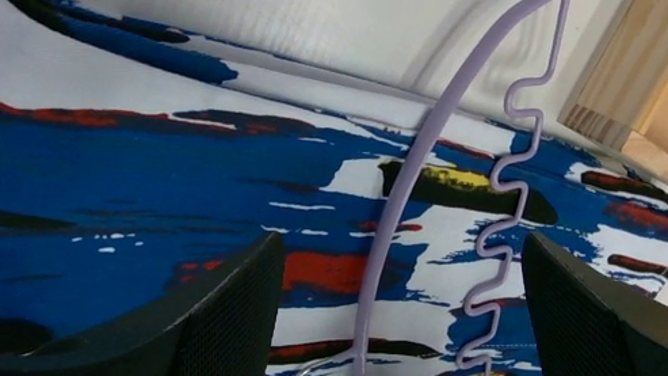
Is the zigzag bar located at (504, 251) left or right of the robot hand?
right
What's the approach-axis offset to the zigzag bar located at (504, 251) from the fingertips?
around 0.104m
